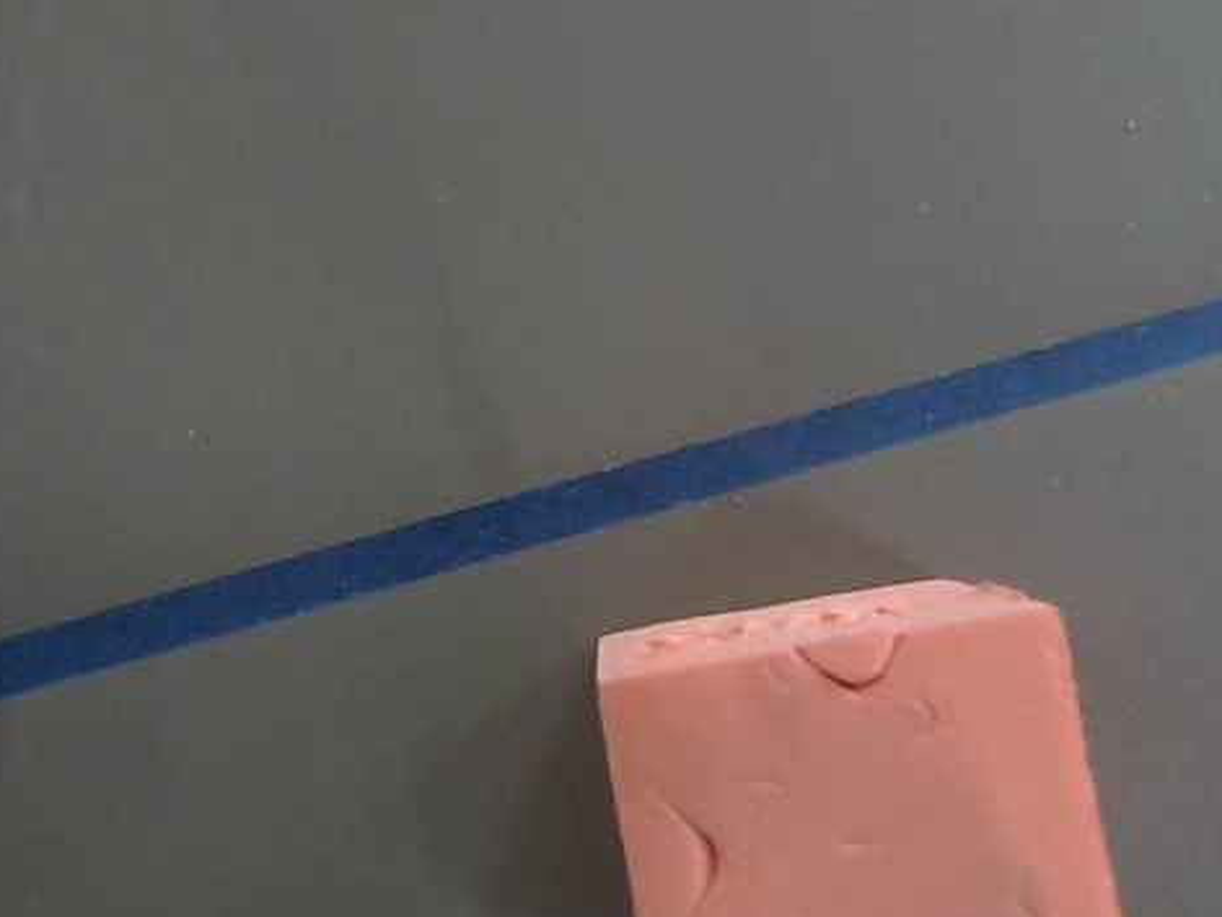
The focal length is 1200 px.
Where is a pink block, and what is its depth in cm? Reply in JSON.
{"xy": [847, 768], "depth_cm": 15.5}
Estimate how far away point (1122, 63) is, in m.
0.227
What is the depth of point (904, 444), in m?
0.215
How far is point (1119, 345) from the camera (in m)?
0.219
